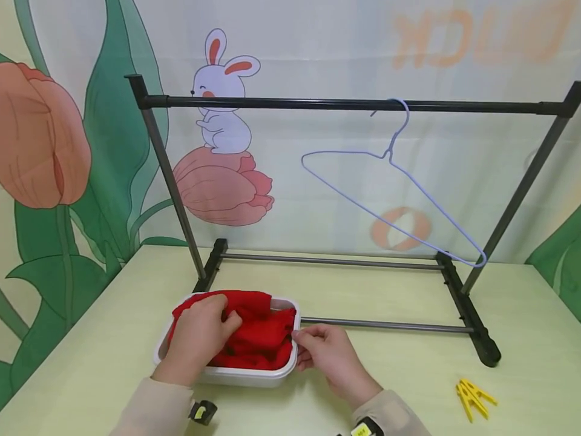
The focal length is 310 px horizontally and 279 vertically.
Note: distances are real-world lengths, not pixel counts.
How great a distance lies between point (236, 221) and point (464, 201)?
1.764ft

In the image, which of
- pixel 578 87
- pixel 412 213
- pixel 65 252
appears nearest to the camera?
pixel 578 87

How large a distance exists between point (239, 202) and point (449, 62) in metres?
0.51

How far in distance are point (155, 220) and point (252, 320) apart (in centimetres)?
55.4

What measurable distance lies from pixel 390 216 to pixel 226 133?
41.1cm

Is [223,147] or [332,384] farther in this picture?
[223,147]

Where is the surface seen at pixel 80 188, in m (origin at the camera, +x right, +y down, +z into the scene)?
(-0.424, -0.066, 0.644)

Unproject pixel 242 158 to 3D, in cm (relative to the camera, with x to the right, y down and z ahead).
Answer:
(-10.3, -14.1, 67.4)

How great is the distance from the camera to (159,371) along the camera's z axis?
0.41 metres

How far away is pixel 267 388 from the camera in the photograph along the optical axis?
50.9 cm

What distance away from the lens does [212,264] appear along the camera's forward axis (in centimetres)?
74.6

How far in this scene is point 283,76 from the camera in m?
0.55

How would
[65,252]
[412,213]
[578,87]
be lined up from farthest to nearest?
1. [412,213]
2. [65,252]
3. [578,87]

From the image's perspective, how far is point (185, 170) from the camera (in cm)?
70.7

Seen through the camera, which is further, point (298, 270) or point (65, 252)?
point (298, 270)

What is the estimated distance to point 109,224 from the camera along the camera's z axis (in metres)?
0.75

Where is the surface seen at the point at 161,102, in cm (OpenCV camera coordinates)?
(-18.8, -18.7, 46.3)

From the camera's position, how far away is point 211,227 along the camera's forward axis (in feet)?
2.69

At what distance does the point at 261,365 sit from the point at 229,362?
48 millimetres

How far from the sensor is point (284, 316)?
1.725 ft

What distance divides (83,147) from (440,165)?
74.0 centimetres

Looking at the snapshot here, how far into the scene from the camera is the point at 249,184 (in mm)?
711
